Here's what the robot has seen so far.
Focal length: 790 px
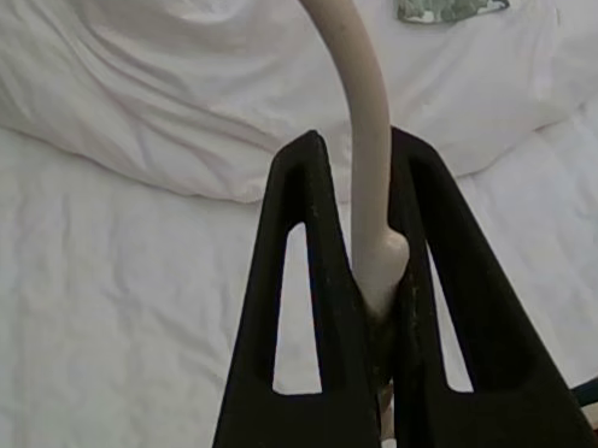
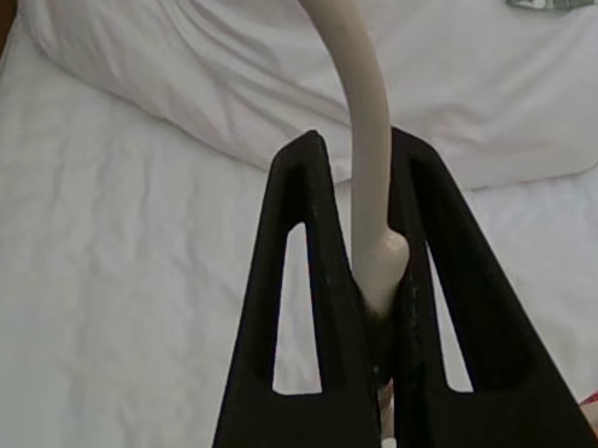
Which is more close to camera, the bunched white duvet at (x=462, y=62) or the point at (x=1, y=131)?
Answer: the bunched white duvet at (x=462, y=62)
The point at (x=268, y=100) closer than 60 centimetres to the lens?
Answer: no
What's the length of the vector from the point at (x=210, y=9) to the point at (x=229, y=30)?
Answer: ~4.0 centimetres
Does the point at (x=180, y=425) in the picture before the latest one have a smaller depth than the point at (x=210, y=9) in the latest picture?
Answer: yes
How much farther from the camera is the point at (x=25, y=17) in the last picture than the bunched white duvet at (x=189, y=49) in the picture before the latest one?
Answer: 25.5 centimetres
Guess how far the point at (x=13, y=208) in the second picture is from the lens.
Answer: ~104.6 centimetres
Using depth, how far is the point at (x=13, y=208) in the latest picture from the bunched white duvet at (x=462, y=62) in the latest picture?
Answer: ~61.8 centimetres
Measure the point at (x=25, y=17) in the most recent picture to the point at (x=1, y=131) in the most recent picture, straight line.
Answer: ~21.5 centimetres
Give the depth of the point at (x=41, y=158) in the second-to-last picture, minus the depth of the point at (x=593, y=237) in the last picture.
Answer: 20.1 centimetres
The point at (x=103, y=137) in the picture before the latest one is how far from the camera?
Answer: ~108.6 centimetres
